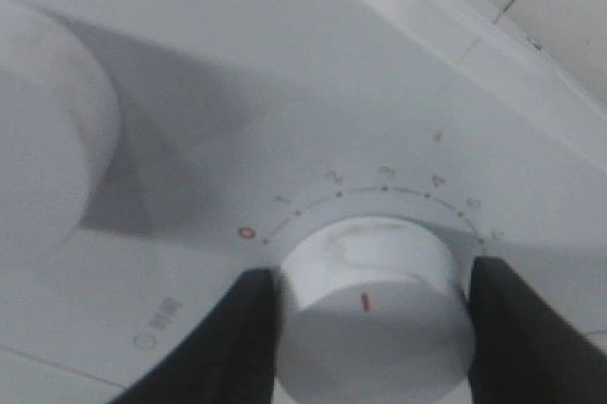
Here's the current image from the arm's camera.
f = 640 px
Relative to the end effector, the big knob at <15, 131> falls on the left.
In the tool frame, the up-or-down offset from the tool line to the big knob at <15, 131> is 4.3 centimeters up.
